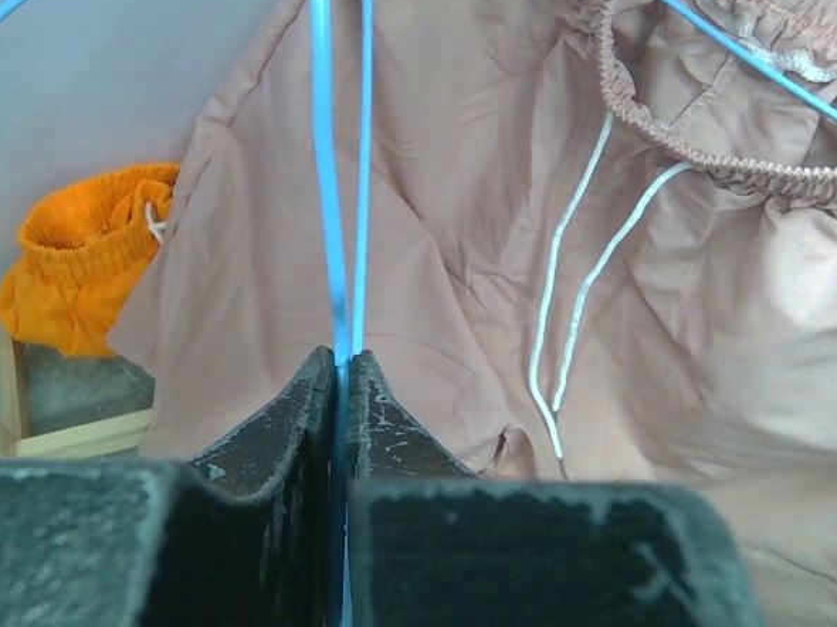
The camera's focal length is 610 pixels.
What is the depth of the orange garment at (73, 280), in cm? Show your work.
Actual span ≈ 14.3 cm
Endpoints: (50, 347), (113, 170)
Apparent span = √((113 - 50)² + (347 - 170)²) = 188 px
Distance = focal length · actual span / apparent span = 610 · 14.3 / 188 = 46.4 cm
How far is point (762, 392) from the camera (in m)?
0.324
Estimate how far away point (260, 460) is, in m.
0.081
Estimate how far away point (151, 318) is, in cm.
42.8
